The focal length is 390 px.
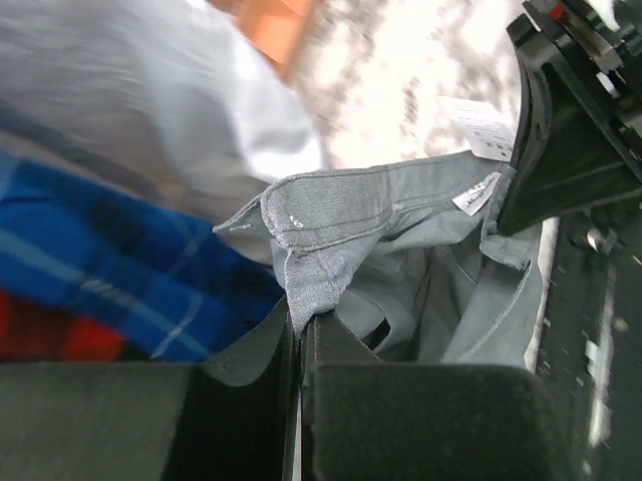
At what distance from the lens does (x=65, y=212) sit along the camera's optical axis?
18.1 cm

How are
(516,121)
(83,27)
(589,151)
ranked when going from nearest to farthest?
(589,151) < (83,27) < (516,121)

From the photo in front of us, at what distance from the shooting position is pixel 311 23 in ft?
1.948

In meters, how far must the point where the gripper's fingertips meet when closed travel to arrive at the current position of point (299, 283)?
0.027

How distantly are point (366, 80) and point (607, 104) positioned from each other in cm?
43.1

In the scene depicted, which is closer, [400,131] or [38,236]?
[38,236]

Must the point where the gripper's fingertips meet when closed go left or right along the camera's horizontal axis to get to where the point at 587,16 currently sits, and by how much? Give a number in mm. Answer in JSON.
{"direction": "right", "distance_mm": 112}

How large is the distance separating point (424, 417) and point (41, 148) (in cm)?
43.7

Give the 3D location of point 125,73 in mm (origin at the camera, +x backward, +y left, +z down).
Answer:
(-273, 139, -121)

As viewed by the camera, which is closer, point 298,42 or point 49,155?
point 49,155

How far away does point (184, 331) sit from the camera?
25.9 centimetres

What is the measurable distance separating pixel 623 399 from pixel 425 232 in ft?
1.200

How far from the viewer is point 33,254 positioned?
0.164m

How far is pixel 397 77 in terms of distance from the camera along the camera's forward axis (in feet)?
1.816

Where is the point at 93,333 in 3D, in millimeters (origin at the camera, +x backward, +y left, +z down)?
(-200, 119, 45)

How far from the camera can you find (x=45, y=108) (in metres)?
0.308

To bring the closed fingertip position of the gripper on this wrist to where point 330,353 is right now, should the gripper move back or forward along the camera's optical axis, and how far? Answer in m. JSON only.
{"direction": "back", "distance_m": 0.067}

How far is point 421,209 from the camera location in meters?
0.251

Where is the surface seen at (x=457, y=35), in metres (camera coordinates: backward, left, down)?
(-0.548, -0.187, -0.296)

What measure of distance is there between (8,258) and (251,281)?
1.094ft

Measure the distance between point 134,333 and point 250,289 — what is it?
262 mm

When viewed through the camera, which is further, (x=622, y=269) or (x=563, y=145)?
(x=622, y=269)

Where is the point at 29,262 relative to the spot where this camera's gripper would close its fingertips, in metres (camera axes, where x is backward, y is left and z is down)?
(-0.013, 0.116, -0.012)

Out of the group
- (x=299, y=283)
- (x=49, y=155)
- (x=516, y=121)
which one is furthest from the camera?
(x=516, y=121)

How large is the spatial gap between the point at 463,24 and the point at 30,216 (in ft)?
1.913

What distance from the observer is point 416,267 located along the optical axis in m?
0.292

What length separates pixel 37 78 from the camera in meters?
0.270
